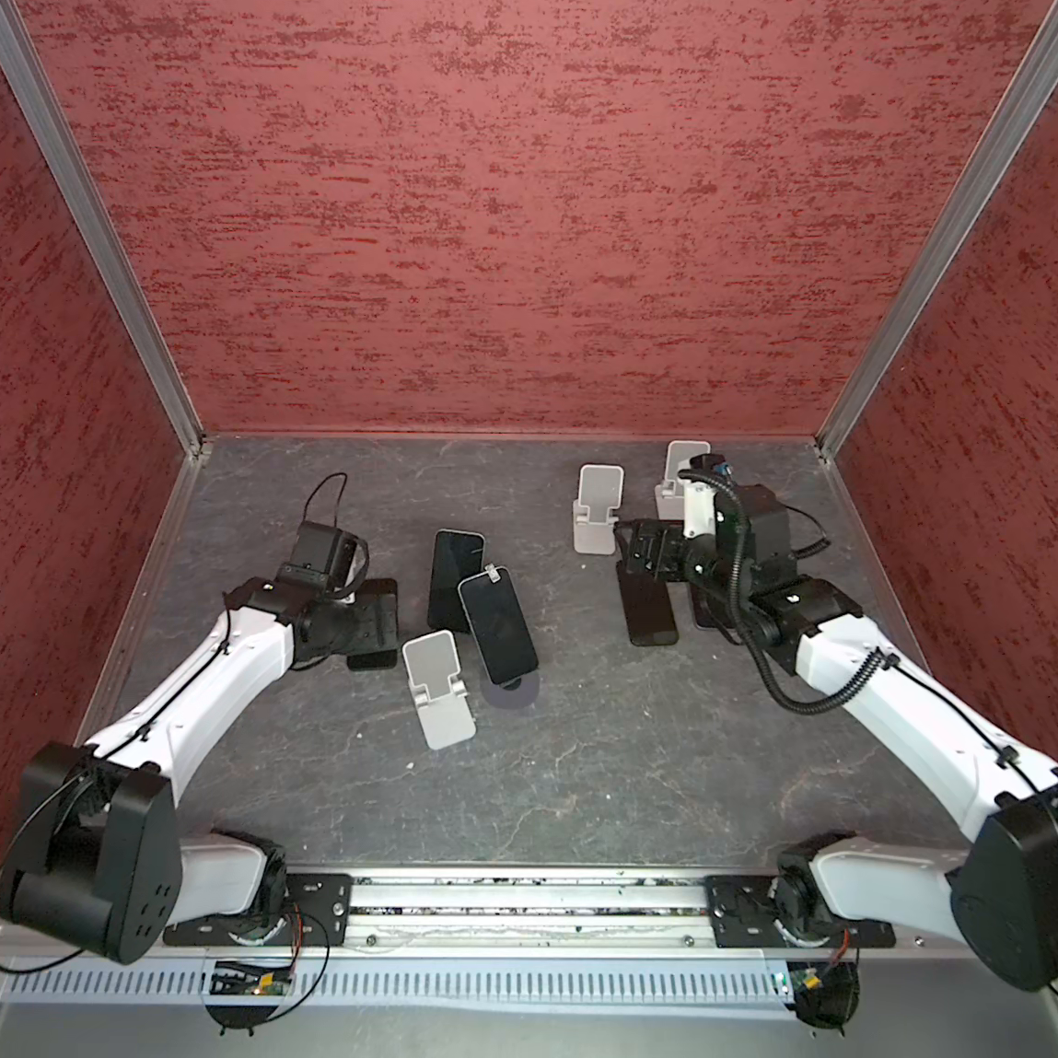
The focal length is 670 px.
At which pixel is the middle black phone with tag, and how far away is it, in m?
(647, 606), 1.014 m
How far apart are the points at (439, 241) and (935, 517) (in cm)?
83.6
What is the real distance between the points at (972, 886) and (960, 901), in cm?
2.2
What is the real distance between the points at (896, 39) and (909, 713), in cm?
76.0
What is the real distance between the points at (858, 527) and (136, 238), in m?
1.262
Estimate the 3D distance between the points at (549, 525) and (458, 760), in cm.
40.9
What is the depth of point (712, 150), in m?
0.860
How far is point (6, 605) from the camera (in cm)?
78.2
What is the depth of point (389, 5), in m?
0.736
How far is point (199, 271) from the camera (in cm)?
100.2
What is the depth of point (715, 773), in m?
0.864
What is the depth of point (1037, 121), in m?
0.814
